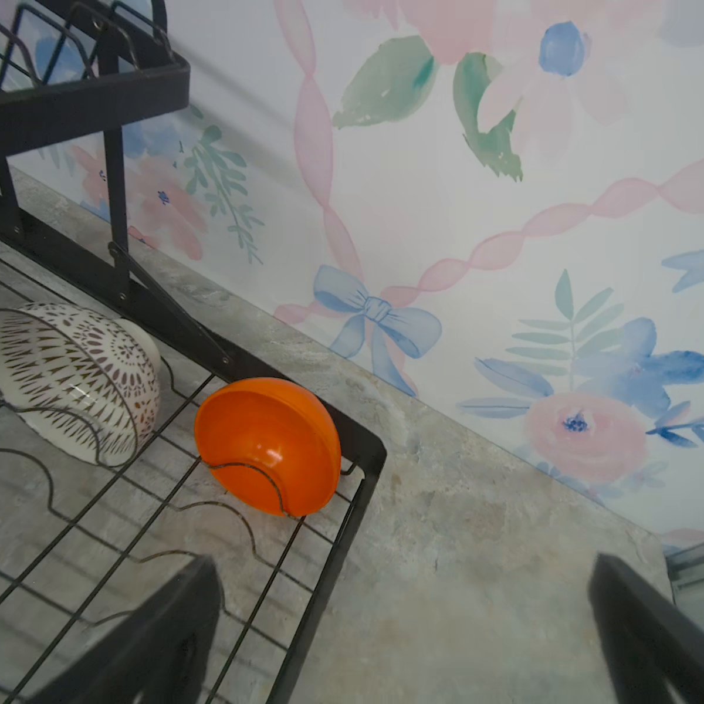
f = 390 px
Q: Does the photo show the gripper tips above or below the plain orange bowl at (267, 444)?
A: below
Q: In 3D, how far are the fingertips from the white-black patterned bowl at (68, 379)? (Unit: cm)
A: 31.8 cm
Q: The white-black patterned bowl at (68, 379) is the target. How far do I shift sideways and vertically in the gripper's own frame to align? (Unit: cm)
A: left: 24.6 cm / down: 6.0 cm
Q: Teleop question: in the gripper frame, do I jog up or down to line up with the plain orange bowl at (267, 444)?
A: down
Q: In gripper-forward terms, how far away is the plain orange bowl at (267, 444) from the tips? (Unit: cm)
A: 18.5 cm
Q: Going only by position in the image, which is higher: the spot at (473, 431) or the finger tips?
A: the spot at (473, 431)
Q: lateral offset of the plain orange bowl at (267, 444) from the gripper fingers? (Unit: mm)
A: left: 106 mm
